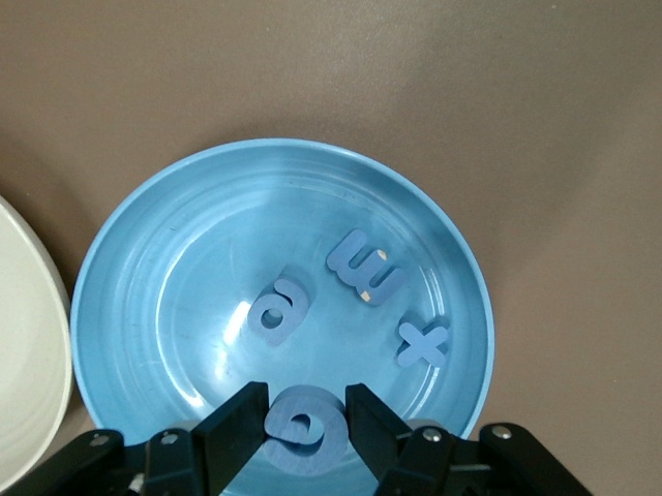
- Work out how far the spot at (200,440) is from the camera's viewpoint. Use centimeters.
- It's about 11.0 cm away.
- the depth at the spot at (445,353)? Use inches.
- That's 8.0 in.
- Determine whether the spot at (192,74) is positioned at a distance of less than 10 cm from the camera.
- No
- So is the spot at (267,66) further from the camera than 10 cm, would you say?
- Yes
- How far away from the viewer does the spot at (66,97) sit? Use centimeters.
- It's about 19.1 cm away.
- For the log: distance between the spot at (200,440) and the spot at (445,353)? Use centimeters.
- That's roughly 13.3 cm.
